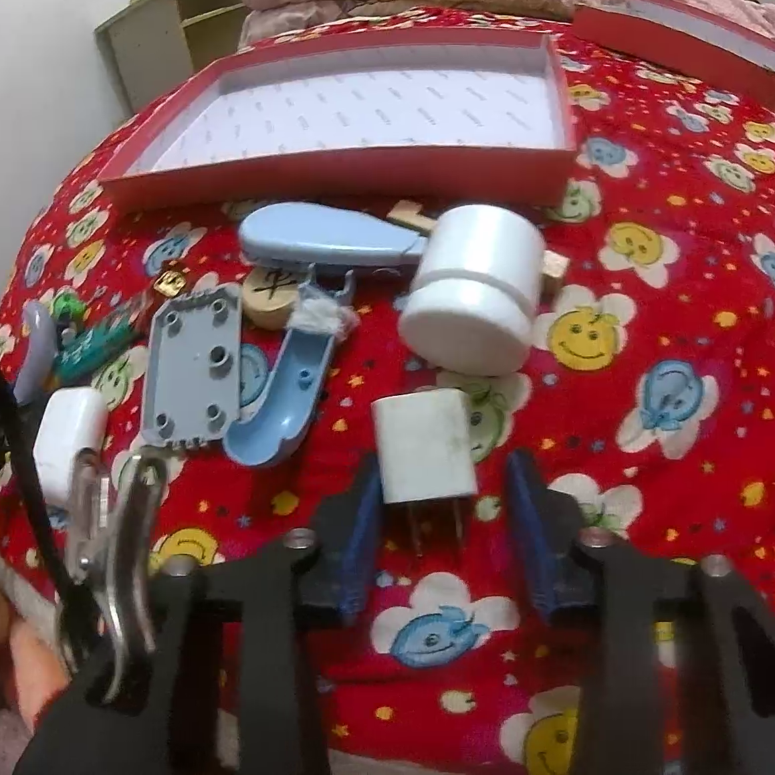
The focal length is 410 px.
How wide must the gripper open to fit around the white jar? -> Probably around 37 millimetres.
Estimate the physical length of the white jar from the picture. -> 55 millimetres or so.
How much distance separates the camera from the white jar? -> Around 113 millimetres.
